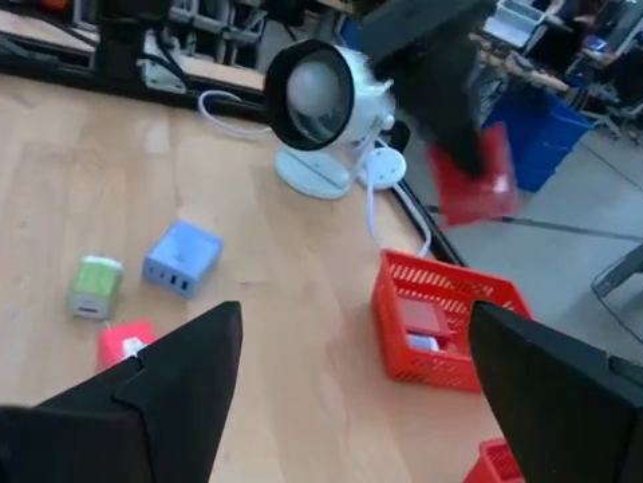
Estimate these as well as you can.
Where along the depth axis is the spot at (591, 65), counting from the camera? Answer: I'd estimate 182.3 inches.
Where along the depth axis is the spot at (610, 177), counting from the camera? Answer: I'd estimate 161.5 inches.
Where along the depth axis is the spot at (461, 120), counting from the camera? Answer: I'd estimate 9.9 inches.
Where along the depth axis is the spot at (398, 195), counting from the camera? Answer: I'd estimate 22.7 inches.
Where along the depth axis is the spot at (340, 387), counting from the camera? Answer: I'd estimate 13.1 inches.
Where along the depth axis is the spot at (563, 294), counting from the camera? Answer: I'd estimate 90.3 inches.
